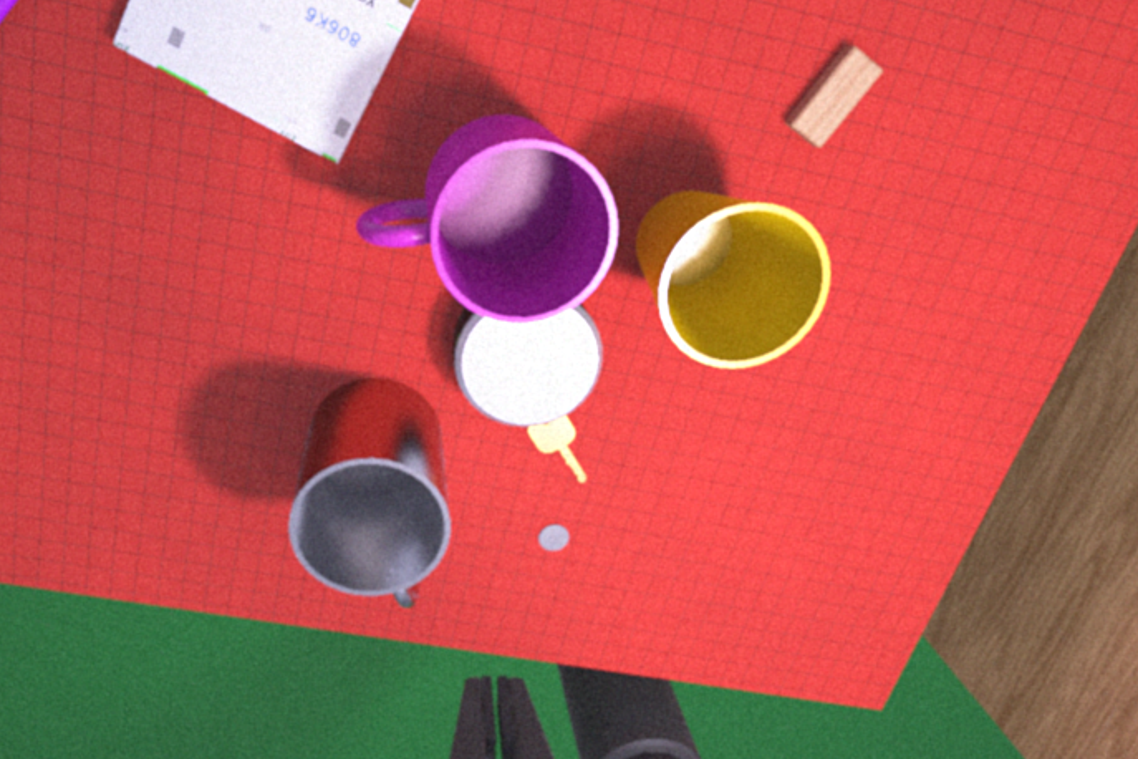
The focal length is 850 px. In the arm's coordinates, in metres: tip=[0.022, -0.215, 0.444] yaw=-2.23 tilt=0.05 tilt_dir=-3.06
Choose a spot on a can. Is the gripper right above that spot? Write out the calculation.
Can: pixel (527, 365)
Spot straight below the gripper: (430, 224)
Error right in the image ≈ 0.054 m
Error up in the image ≈ -0.073 m
Image right, in the arm's axes = (cos(yaw), sin(yaw)) = (cos(-2.23), sin(-2.23)) = (-0.612, -0.790)
Image up, in the arm's axes = (-sin(yaw), cos(yaw)) = (0.790, -0.612)
Move = error right · image right + error up · image up = 0.054 · (-0.612, -0.790) + (-0.073) · (0.790, -0.612) = (-0.091, 0.002) m
Target = tip + move = (0.022, -0.215) + (-0.091, 0.002) = (-0.069, -0.213) m
Distance to move = √((-0.091)² + 0.002²) = 0.091 m
Lined up (within 0.02 m)? 0.091 ≥ 0.02, so no
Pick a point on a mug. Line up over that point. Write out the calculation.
Mug: pixel (507, 221)
Spot straight below the gripper: (430, 224)
Error right in the image ≈ 0.045 m
Error up in the image ≈ 0.003 m
Image right, in the arm's axes = (cos(yaw), sin(yaw)) = (cos(-2.23), sin(-2.23)) = (-0.612, -0.790)
Image up, in the arm's axes = (-sin(yaw), cos(yaw)) = (0.790, -0.612)
Move = error right · image right + error up · image up = 0.045 · (-0.612, -0.790) + 0.003 · (0.790, -0.612) = (-0.025, -0.037) m
Target = tip + move = (0.022, -0.215) + (-0.025, -0.037) = (-0.003, -0.252) m
Distance to move = √((-0.025)² + (-0.037)²) = 0.045 m
Lined up before the move (within 0.02 m)? 0.045 ≥ 0.02, so no
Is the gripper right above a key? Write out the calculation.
Key: pixel (557, 439)
Spot straight below the gripper: (430, 224)
Error right in the image ≈ 0.080 m
Error up in the image ≈ -0.138 m
Image right, in the arm's axes = (cos(yaw), sin(yaw)) = (cos(-2.23), sin(-2.23)) = (-0.612, -0.790)
Image up, in the arm's axes = (-sin(yaw), cos(yaw)) = (0.790, -0.612)
Move = error right · image right + error up · image up = 0.080 · (-0.612, -0.790) + (-0.138) · (0.790, -0.612) = (-0.158, 0.021) m
Target = tip + move = (0.022, -0.215) + (-0.158, 0.021) = (-0.136, -0.194) m
Distance to move = √((-0.158)² + 0.021²) = 0.159 m
Lined up (within 0.02 m)? 0.159 ≥ 0.02, so no
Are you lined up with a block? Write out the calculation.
Block: pixel (834, 95)
Spot straight below the gripper: (430, 224)
Error right in the image ≈ 0.217 m
Error up in the image ≈ 0.073 m
Image right, in the arm's axes = (cos(yaw), sin(yaw)) = (cos(-2.23), sin(-2.23)) = (-0.612, -0.790)
Image up, in the arm's axes = (-sin(yaw), cos(yaw)) = (0.790, -0.612)
Move = error right · image right + error up · image up = 0.217 · (-0.612, -0.790) + 0.073 · (0.790, -0.612) = (-0.075, -0.216) m
Target = tip + move = (0.022, -0.215) + (-0.075, -0.216) = (-0.053, -0.431) m
Distance to move = √((-0.075)² + (-0.216)²) = 0.229 m
Lined up (within 0.02 m)? 0.229 ≥ 0.02, so no
